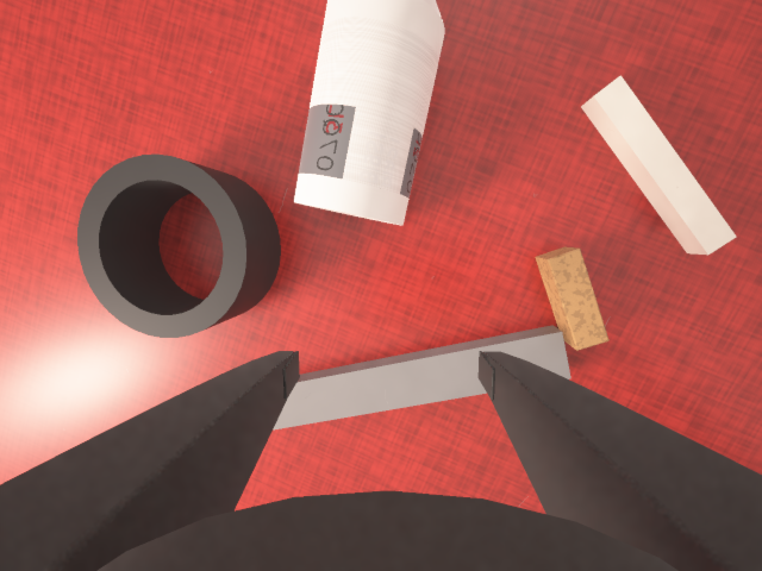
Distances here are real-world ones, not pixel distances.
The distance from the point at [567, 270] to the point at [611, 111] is 88 mm.
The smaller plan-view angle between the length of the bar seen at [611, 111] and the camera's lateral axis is 52 deg.
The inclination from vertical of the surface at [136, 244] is 0 deg.
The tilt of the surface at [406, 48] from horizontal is 34 deg.
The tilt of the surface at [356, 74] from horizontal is 4 deg.
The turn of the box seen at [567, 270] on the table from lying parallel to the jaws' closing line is 70 deg.
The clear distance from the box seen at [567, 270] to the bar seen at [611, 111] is 53 mm.
